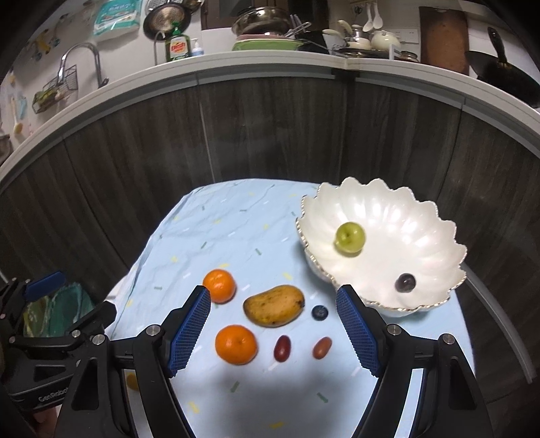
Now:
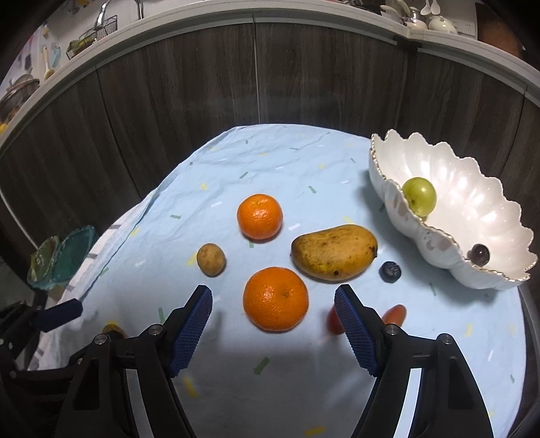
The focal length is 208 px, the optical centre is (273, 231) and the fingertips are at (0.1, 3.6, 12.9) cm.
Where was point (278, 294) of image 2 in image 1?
[235, 343]
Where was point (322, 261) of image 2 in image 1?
[263, 316]
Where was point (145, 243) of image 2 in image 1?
[140, 312]
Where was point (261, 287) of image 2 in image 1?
[224, 339]
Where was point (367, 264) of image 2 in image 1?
[296, 313]
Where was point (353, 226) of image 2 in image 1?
[284, 287]
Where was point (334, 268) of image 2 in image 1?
[272, 319]
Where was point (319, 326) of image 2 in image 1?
[269, 358]
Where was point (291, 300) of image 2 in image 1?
[244, 345]
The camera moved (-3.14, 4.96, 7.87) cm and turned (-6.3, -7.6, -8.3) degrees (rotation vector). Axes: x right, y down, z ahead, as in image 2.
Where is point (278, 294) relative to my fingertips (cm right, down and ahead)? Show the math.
In image 1: (235, 343)
Lens distortion: too large to triangulate
Depth ~ 13.0 cm
Right of the camera ~ 0.3 cm
Down from the camera ~ 4.1 cm
From the fingertips = (right, down, depth) - fingertips = (0.3, 4.1, 13.0) - (0.1, 3.6, 12.9) = (0.2, 0.5, 0.1) cm
Would closing now pinch that exact spot? yes
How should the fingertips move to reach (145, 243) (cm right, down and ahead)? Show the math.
In image 1: (140, 312)
Lens distortion: too large to triangulate
Depth ~ 20.2 cm
Right of the camera ~ -14.4 cm
Down from the camera ~ 1.4 cm
From the fingertips = (right, down, depth) - fingertips = (-14.4, 1.4, 20.2) - (0.1, 3.6, 12.9) = (-14.5, -2.2, 7.3) cm
Would closing now pinch that exact spot? no
